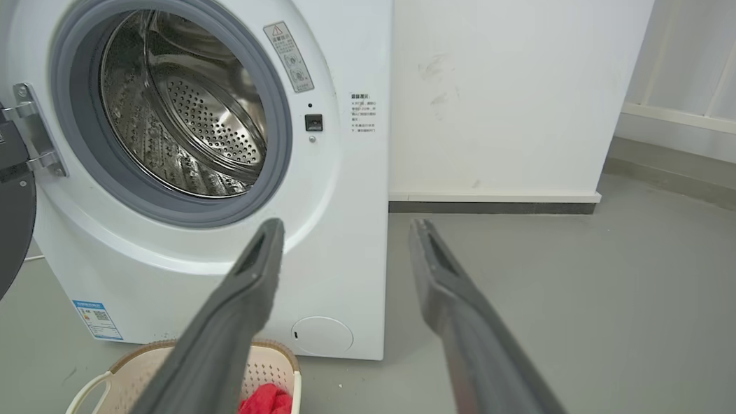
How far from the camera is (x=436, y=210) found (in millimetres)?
1172

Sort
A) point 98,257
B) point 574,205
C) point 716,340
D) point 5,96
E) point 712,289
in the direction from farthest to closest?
point 574,205, point 712,289, point 716,340, point 98,257, point 5,96

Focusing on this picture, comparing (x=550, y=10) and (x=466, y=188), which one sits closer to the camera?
(x=550, y=10)

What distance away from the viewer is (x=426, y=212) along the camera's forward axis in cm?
117.5

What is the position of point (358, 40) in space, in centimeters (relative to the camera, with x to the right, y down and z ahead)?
(-1.1, -18.2, 37.9)

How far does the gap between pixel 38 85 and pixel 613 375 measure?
42.11 inches

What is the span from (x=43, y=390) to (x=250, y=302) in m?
0.872

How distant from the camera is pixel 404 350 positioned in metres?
0.718

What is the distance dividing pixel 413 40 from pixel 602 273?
773 mm

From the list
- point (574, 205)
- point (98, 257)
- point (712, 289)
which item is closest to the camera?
point (98, 257)

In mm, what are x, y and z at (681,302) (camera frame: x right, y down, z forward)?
(727, 222, 831)

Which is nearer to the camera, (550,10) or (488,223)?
(550,10)

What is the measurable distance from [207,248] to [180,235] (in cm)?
4.9

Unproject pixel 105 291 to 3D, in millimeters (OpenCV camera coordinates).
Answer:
(-491, 159, 601)

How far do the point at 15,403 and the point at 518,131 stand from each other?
134.1 cm

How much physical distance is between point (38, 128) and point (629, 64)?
1.280 metres

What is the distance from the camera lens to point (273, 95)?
0.430m

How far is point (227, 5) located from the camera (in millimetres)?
379

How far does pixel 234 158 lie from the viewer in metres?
0.862

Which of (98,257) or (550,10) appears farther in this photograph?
(550,10)

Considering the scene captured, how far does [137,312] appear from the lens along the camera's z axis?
0.624m

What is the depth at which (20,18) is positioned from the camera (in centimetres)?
39.3

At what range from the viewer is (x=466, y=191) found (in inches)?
44.64
